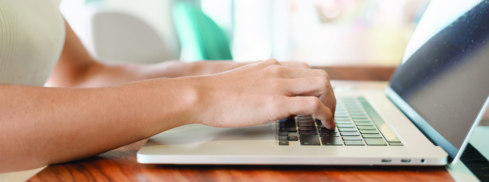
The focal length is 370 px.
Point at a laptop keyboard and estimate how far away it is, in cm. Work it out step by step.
Location: (346, 131)
Edges: (277, 130), (387, 125)
Size in the image = √((387 - 277)² + (130 - 125)²) = 110 px
True size ≈ 10.3 cm
Depth = focal length · true size / size in the image = 370 · 10.3 / 110 = 34.6 cm
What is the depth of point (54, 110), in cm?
27.8
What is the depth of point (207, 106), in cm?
32.0
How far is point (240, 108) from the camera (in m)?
0.324
